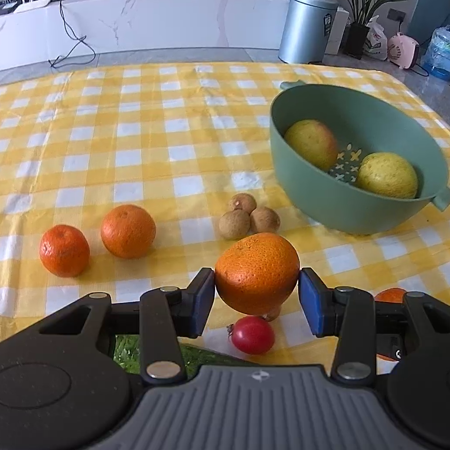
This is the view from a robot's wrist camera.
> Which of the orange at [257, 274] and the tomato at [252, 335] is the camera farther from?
I think the tomato.
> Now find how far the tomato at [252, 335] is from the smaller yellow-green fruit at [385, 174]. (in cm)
It comes to 20.8 cm.
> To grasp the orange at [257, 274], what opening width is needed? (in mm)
Around 40 mm across.
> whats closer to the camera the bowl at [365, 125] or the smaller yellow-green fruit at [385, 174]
Pretty sure it's the smaller yellow-green fruit.
